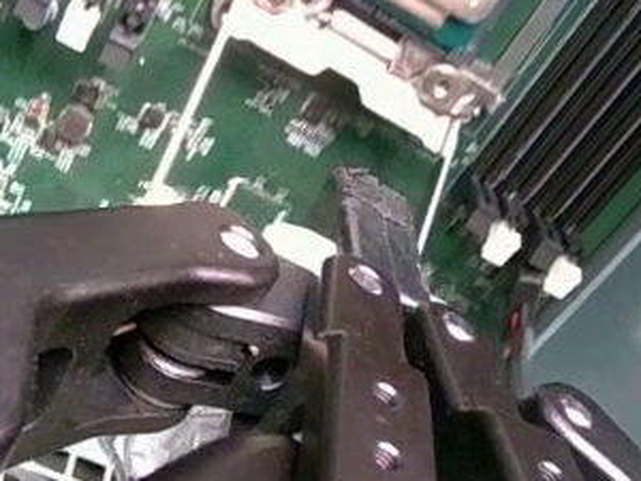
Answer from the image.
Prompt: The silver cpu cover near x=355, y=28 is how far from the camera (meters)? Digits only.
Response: 0.198

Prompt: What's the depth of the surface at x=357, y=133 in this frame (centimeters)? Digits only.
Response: 21.8

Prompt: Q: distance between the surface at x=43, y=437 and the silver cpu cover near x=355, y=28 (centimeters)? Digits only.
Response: 13.0

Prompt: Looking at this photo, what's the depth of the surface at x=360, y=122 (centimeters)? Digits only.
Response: 21.7

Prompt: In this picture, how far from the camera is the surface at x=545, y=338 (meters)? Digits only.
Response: 0.245

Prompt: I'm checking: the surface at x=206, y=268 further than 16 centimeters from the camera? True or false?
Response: false

